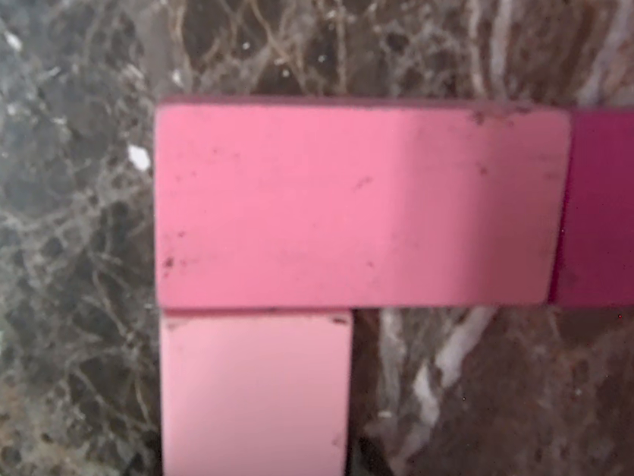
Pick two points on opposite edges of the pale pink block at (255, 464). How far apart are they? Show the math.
Real span ≈ 2.9 cm
Opposite edges: (164, 464), (344, 464)
Apparent span = 344 - 164 = 180 px
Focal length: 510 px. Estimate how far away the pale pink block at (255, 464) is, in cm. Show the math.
Distance = focal length × real span / apparent span = 510 × 2.9 / 180 = 8.2 cm
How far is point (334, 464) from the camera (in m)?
0.08
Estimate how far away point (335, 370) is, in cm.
8.0
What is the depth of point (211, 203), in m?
0.07
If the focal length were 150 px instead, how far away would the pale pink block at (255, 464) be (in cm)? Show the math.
Distance = focal length × real span / apparent span = 150 × 2.9 / 180 = 2.4 cm
